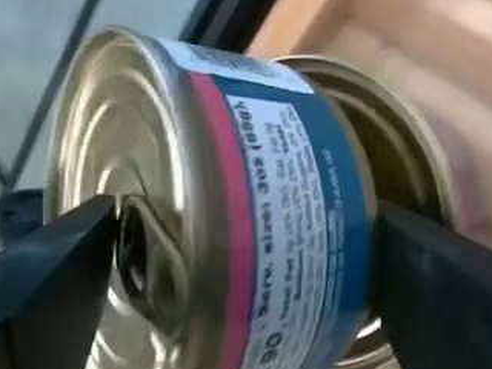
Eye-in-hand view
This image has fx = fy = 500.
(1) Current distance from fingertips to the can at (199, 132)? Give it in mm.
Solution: About 34 mm.
